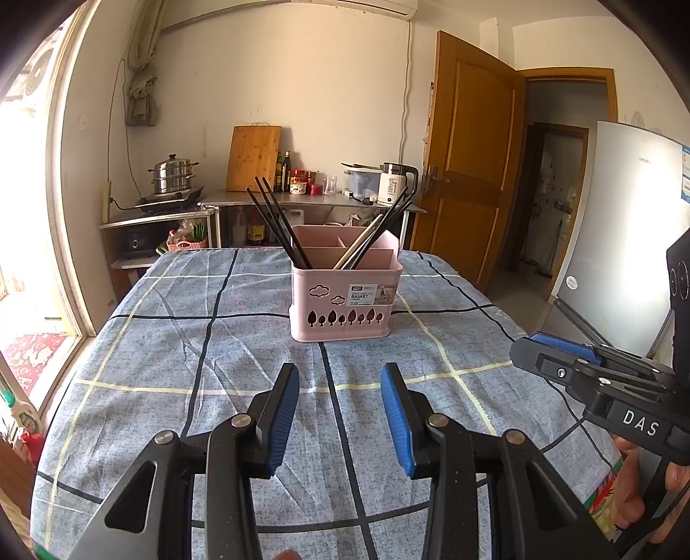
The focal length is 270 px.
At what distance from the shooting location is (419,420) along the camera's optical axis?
8.0 centimetres

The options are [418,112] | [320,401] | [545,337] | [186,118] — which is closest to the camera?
[545,337]

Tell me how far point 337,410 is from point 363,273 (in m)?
0.171

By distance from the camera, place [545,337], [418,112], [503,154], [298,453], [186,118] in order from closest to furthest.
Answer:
[545,337] → [298,453] → [186,118] → [503,154] → [418,112]

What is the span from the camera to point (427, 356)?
0.361 meters

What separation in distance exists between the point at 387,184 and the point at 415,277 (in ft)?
2.950

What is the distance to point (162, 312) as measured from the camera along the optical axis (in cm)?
37.8

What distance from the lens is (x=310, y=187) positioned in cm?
153.3

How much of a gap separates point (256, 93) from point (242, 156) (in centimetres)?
45.0

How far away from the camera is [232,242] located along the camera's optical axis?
5.058 ft

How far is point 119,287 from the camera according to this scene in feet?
3.994

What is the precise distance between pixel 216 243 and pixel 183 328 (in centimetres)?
104.7

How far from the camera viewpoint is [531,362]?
4.85 inches

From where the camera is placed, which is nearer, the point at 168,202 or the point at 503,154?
the point at 168,202

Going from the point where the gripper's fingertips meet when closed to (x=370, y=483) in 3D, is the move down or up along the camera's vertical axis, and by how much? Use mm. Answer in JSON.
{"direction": "down", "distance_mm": 132}

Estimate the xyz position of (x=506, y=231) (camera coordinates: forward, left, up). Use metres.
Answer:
(1.715, -1.273, 0.544)

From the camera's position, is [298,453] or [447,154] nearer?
[298,453]

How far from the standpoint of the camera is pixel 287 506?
172 millimetres

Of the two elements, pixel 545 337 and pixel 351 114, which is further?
pixel 351 114

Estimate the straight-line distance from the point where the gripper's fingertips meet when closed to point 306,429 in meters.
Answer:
0.155

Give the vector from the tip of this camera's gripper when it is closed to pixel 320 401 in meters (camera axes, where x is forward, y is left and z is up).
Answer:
(0.151, 0.023, -0.077)

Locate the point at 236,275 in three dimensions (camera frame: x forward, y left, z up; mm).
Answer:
(516, 217, 53)

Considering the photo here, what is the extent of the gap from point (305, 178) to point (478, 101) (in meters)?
1.266

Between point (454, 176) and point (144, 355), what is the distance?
67.29 inches

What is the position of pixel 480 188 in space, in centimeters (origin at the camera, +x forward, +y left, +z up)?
(148.0, -92.6, 75.5)

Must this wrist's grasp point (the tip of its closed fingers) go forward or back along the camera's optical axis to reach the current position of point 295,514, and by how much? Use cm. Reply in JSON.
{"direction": "forward", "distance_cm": 3.6}

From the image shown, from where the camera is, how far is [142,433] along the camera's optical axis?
19.6 centimetres
